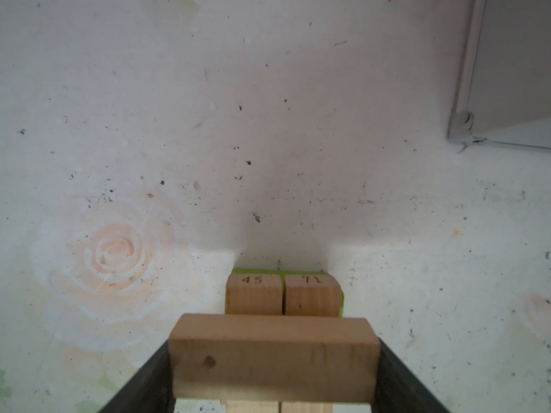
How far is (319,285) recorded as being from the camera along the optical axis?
0.101 metres

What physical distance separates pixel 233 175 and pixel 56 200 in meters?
0.103

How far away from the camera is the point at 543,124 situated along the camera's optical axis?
9.9 centimetres

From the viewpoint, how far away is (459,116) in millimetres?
135

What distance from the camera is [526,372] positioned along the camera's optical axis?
16.0cm

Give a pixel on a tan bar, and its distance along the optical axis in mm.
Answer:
(273, 357), 81 mm

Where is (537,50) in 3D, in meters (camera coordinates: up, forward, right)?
(0.061, 0.101, 0.110)

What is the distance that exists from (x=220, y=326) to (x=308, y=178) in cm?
8.9

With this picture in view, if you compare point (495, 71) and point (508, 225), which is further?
point (508, 225)

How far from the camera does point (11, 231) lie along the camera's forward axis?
0.134 meters

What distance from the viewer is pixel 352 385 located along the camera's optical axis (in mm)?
82

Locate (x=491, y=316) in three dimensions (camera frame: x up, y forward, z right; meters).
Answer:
(-0.070, 0.155, 0.147)

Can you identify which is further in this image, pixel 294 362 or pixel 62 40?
pixel 62 40

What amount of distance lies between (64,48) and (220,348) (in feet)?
0.540

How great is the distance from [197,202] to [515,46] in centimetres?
17.2

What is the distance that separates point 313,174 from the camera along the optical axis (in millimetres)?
140

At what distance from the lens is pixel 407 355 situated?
0.154 m

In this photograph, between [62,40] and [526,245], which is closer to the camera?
[62,40]
